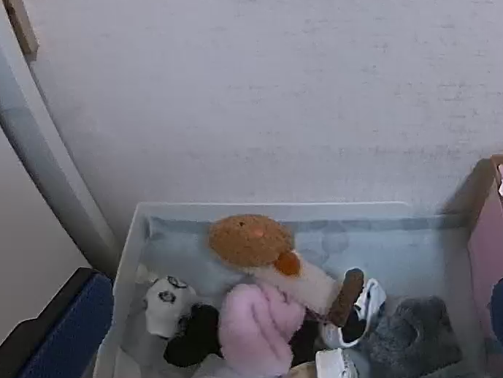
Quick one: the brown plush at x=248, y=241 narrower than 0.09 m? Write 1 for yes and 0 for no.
1
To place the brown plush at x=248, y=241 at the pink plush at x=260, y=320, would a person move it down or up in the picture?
Down
